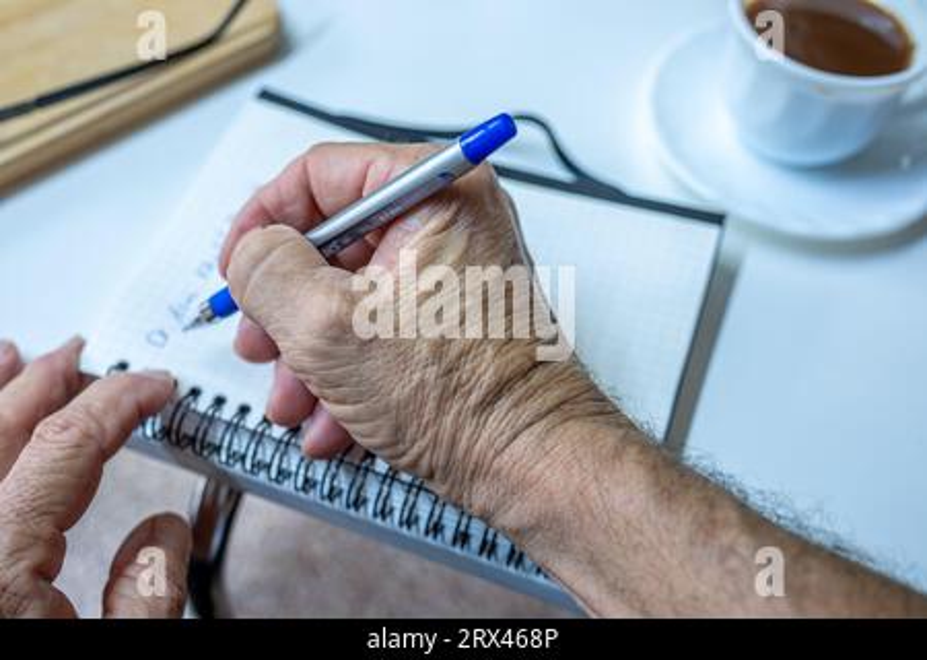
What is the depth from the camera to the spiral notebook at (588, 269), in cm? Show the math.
Edges: (147, 253), (670, 426)
Actual size parallel to the image plane ~ 31.4 cm
Size in the image = sqrt((670 - 147)**2 + (426 - 253)**2) = 551 px
Focal length ~ 900 px
Depth = focal length * actual size / size in the image = 900 * 31.4 / 551 = 51.3 cm
